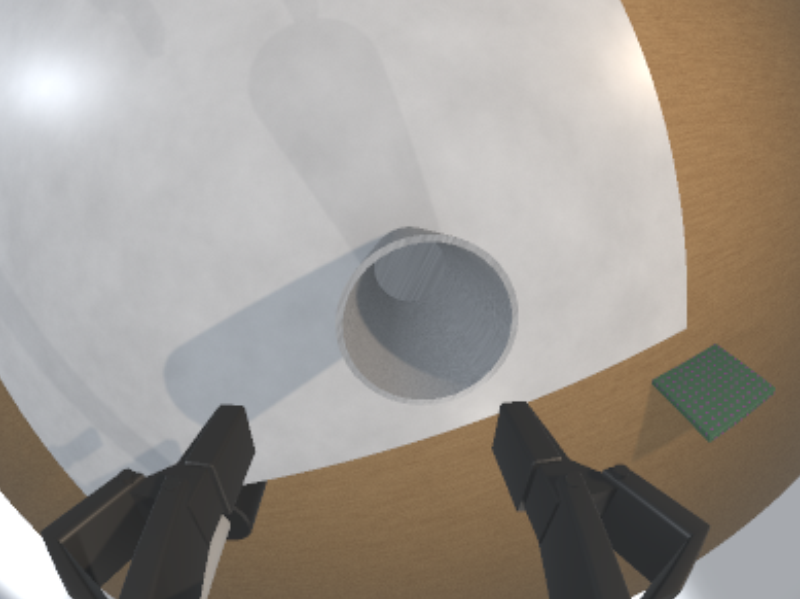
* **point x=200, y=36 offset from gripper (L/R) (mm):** left by 122
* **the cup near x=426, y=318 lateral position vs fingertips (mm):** right by 33
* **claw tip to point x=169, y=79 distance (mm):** 267
